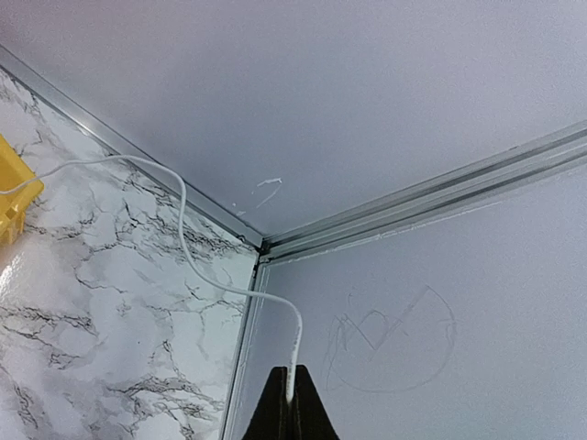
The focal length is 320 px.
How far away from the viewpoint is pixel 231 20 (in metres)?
0.217

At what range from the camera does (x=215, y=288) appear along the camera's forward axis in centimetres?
37.2

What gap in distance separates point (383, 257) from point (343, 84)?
0.677 ft

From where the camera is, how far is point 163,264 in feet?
1.074

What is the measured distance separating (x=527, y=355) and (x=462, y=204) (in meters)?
0.177

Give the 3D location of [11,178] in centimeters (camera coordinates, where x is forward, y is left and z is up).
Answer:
(16.8, 19.9, 2.8)

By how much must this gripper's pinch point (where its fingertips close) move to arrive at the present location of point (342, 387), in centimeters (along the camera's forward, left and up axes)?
(21.0, -6.0, -13.1)

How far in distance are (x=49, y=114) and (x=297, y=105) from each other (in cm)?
26.6

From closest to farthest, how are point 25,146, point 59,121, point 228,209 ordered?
1. point 25,146
2. point 59,121
3. point 228,209

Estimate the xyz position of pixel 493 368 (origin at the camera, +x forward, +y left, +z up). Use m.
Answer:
(0.212, -0.180, -0.130)

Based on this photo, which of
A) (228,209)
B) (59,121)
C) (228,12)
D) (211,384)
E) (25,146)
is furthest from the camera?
(228,209)

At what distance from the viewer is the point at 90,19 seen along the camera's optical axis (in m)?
0.213

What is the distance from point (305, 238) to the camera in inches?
17.09

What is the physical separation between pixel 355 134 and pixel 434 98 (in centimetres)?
8.5

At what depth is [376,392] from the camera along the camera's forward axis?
27.6cm

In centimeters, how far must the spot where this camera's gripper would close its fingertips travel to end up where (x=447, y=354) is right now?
22.9

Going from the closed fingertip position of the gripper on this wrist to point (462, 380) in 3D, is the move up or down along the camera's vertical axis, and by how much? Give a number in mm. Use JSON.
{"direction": "down", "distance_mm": 93}

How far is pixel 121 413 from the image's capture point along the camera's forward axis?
0.233 metres

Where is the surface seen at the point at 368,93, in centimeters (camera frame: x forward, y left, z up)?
(25.7, -7.2, 10.9)

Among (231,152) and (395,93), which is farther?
(231,152)

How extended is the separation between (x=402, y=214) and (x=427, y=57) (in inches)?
7.49

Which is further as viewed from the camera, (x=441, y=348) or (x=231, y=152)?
(x=231, y=152)

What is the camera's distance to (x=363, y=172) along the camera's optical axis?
0.339m

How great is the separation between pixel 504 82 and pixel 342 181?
0.208 metres

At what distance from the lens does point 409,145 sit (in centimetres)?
29.6

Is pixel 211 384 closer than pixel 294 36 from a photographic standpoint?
No

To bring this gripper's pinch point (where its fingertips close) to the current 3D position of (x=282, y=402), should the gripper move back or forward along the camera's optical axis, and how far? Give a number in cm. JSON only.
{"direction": "back", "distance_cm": 2.3}
